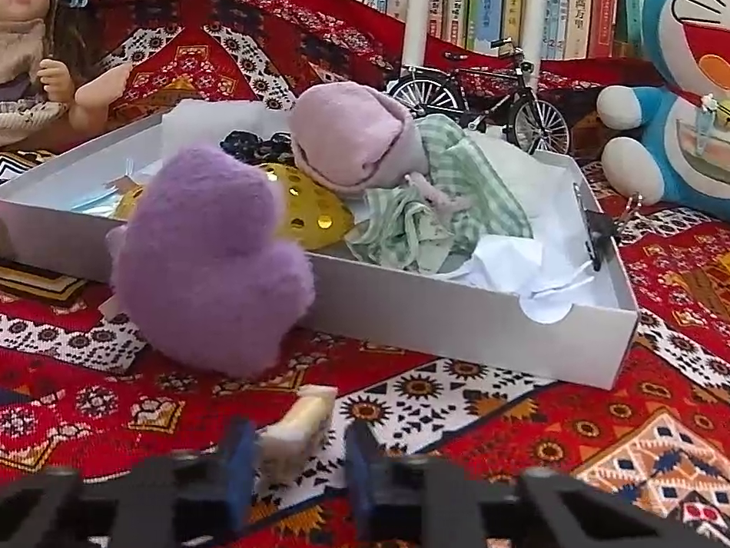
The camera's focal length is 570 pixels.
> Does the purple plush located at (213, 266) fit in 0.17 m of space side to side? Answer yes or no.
Yes
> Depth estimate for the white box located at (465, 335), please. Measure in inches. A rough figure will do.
About 8 in.
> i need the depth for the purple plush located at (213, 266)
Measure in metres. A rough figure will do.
The depth is 0.19 m.
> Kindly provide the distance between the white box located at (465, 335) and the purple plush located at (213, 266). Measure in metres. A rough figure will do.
I'd say 0.09 m.
